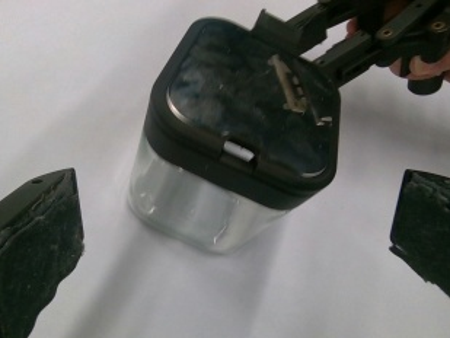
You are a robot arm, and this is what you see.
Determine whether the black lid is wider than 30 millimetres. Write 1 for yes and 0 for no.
1

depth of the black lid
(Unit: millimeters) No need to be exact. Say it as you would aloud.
one hundred eleven millimetres

